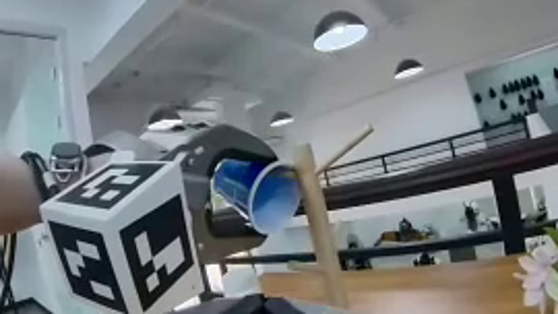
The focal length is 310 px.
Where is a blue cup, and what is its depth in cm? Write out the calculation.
Pixel: (261, 193)
Edge pixels: (253, 227), (256, 161)
Span in pixels = sqrt((256 - 253)^2 + (227 - 161)^2) = 66 px
Physical span: about 6.0 cm
Depth = focal length * physical span / span in pixels = 310 * 6.0 / 66 = 28.2 cm
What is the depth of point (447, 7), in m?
5.415
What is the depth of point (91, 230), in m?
0.133
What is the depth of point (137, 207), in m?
0.143
